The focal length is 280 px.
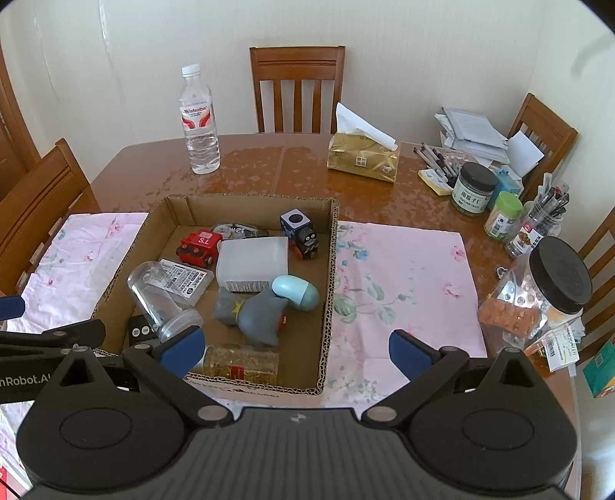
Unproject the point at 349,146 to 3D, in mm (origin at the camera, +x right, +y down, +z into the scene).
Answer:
(95, -215, 489)

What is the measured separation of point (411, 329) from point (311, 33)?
1164 mm

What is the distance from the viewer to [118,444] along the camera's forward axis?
3.9 cm

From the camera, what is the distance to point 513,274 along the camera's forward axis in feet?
0.833

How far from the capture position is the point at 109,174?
0.575 metres

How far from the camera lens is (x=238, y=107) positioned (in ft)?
3.840

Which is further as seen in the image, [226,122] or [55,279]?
[226,122]

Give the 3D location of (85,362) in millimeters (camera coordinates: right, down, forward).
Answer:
(-66, 31, 67)

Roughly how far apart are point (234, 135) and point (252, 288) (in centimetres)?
47.6

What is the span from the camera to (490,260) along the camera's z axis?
15.24 inches

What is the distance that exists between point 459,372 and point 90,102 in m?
1.814

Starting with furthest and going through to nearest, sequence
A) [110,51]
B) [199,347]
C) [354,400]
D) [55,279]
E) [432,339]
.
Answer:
[110,51] → [55,279] → [432,339] → [354,400] → [199,347]

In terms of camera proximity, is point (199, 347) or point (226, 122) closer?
point (199, 347)

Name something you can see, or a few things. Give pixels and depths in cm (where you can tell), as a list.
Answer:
- gold tissue pack (363, 162): 49.0 cm
- blue cube train (300, 231): 34.7 cm
- light blue capsule (296, 292): 27.7 cm
- glass spice jar (240, 364)
- cardboard box (331, 246)
- grey shark toy (258, 315): 27.9 cm

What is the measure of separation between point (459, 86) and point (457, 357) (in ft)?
4.585

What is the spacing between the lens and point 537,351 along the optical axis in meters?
0.282

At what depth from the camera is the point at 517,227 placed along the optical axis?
36.2cm

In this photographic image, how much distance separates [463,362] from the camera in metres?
0.076
